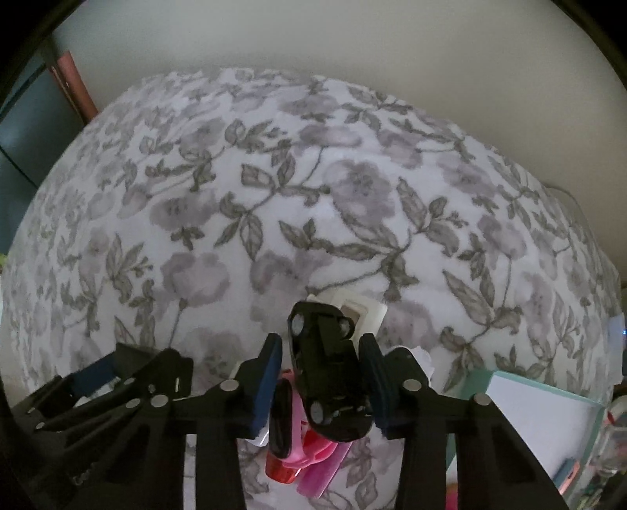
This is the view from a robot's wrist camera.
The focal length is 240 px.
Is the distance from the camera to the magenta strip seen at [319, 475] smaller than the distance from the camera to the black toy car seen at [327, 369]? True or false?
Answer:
False.
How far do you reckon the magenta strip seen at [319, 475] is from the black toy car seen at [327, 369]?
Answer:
The black toy car seen at [327, 369] lies at a distance from the magenta strip seen at [319, 475] of about 9.7 cm.
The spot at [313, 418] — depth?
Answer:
Relative to the camera, the spot at [313, 418] sits at a depth of 9.0 cm.
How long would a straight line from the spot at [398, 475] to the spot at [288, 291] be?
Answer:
As the crow flies, the spot at [398, 475] to the spot at [288, 291] is 16.8 cm.
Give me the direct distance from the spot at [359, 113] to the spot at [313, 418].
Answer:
A string stretched from the spot at [359, 113] to the spot at [313, 418] would measure 30.4 cm.
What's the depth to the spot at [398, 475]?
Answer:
The camera sees the spot at [398, 475] at a depth of 12.9 cm.
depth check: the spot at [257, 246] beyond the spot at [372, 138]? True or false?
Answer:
False.
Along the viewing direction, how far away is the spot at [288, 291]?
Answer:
The range from the camera to the spot at [288, 291] is 17.4 cm.
